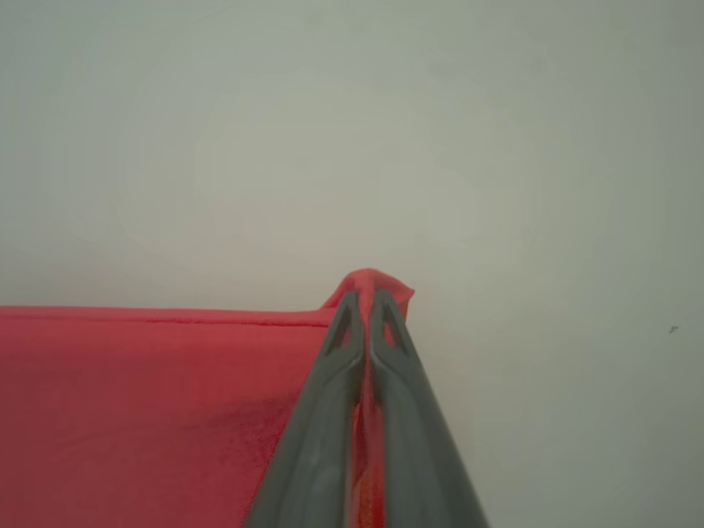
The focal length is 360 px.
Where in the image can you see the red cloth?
(94, 402)

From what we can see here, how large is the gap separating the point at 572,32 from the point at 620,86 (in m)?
0.037

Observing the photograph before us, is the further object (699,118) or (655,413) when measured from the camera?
(655,413)

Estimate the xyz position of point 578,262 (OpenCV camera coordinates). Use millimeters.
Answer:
(126, -1, 188)

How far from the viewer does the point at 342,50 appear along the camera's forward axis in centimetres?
19.4

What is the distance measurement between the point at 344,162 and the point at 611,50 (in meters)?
0.148

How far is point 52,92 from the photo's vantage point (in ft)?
0.709

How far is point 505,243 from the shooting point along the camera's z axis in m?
0.188

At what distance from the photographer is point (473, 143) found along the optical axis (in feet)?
0.604

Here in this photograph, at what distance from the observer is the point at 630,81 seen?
6.89 inches

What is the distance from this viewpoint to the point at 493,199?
18.5cm

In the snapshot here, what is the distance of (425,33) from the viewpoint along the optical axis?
0.620ft

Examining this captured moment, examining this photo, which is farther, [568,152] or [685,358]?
[685,358]

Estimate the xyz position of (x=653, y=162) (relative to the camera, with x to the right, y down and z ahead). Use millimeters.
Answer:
(160, -55, 178)

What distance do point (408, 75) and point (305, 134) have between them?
0.061 m

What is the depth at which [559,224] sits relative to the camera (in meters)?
0.185

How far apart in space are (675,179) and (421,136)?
13.9cm
